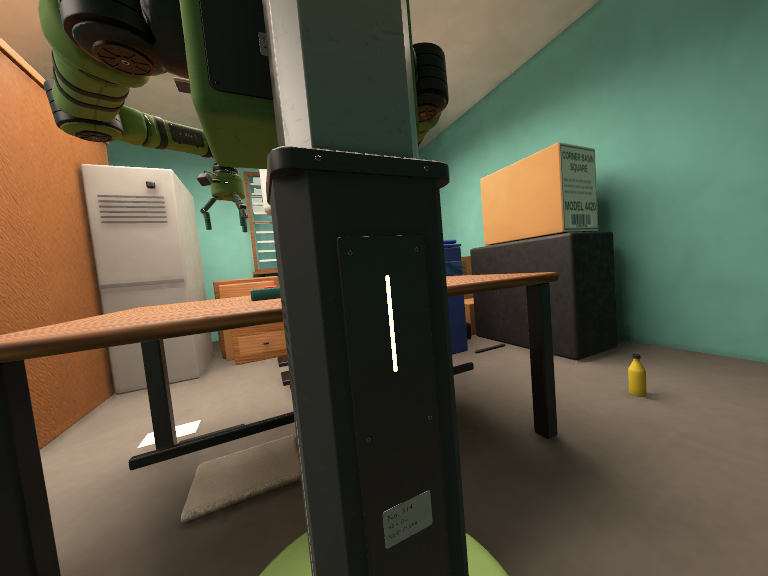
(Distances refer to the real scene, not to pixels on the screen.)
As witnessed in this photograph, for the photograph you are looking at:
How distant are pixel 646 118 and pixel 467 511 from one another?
2.96 meters

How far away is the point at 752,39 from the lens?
5.379ft

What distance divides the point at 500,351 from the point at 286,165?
253.5cm

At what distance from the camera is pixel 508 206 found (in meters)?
2.47

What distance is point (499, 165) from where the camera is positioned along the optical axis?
3376 millimetres

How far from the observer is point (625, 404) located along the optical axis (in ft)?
4.57

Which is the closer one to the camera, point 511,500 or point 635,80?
point 511,500

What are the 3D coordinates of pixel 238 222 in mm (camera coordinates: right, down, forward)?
(-2174, -979, 4064)

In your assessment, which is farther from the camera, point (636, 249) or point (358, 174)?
point (636, 249)

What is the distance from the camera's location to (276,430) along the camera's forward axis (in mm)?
1441

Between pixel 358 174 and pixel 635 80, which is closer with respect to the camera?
pixel 358 174

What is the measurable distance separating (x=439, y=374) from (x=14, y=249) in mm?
2344

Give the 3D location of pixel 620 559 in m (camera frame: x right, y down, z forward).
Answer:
(0.605, 0.694, 0.695)

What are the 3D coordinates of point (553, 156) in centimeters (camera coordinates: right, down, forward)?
(128.4, -99.6, 206.0)

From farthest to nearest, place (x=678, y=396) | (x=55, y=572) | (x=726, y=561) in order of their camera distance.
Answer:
1. (x=678, y=396)
2. (x=726, y=561)
3. (x=55, y=572)

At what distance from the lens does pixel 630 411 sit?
132.8 cm

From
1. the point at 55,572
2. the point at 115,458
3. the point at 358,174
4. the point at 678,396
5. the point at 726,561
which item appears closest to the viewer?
the point at 358,174

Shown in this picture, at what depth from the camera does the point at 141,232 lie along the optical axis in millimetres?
2194

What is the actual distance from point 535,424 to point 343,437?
52.29 inches

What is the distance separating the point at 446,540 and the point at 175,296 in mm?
2740

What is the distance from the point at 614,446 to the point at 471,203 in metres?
3.35

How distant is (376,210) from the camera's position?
0.22 metres

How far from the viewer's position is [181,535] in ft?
2.87
